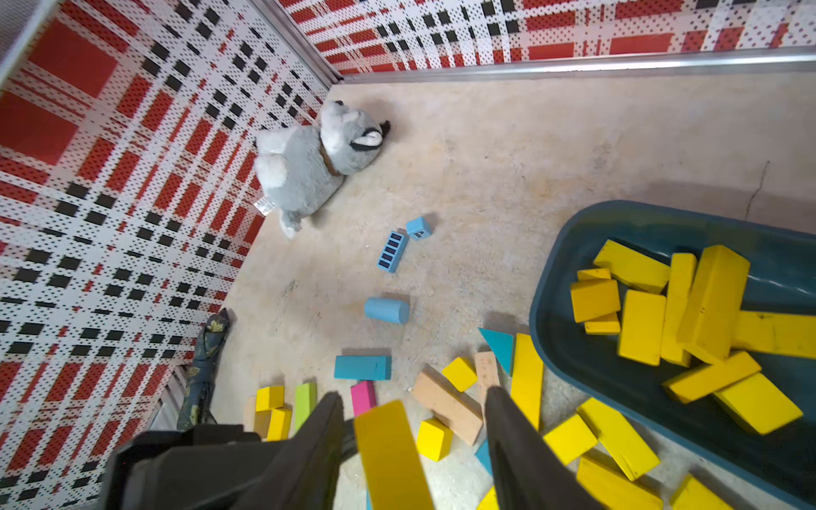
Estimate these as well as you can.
xyz of the light blue cylinder relative to the camera, in centimetres, axes x right, y down, z forward.
(-2.8, 7.6, 39.3)
